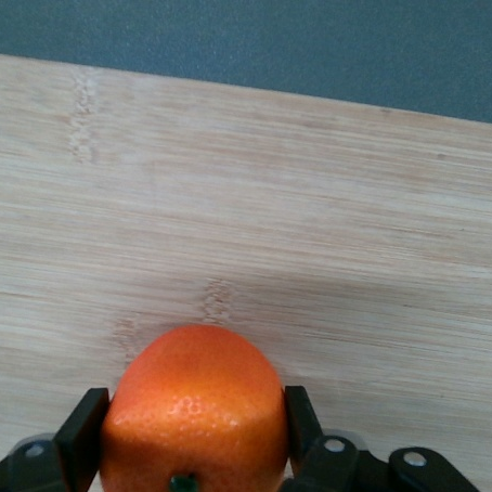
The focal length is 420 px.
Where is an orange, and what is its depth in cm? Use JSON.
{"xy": [195, 443], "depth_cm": 12.0}
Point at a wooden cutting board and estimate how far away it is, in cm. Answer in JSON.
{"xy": [70, 211], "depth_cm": 16.5}
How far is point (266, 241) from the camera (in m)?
0.165
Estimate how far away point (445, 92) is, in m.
0.162
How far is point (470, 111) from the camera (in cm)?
16.3
